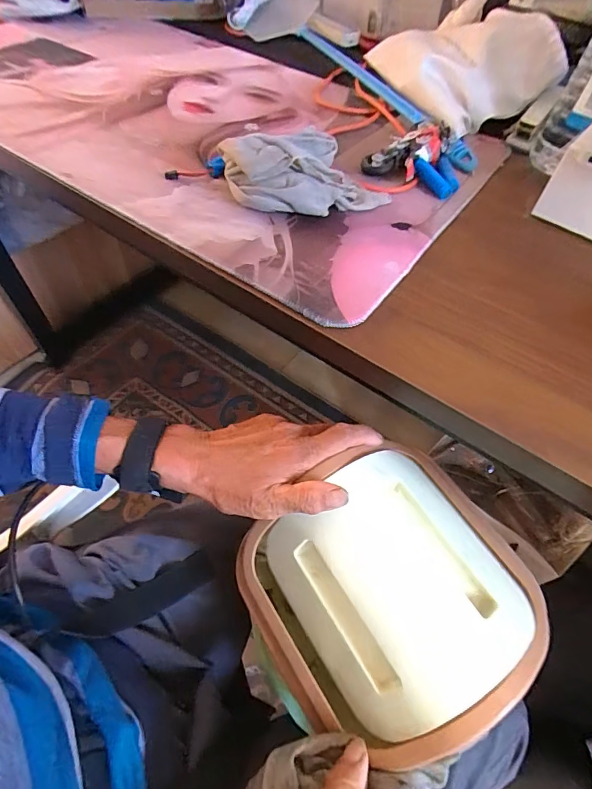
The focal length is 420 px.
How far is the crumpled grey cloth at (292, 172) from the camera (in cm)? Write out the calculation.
Opposite edges: (216, 148), (389, 201)
Physical span ~ 17.2 cm
Apparent span = sqrt((389 - 216)**2 + (201 - 148)**2) = 181 px
Distance from the camera = focal length * physical span / apparent span = 420 * 17.2 / 181 = 39.9 cm
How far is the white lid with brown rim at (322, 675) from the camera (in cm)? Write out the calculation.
Opposite edges: (305, 475), (502, 715)
Physical span ~ 26.3 cm
Apparent span = sqrt((502 - 305)**2 + (715 - 475)**2) = 310 px
Distance from the camera = focal length * physical span / apparent span = 420 * 26.3 / 310 = 35.6 cm
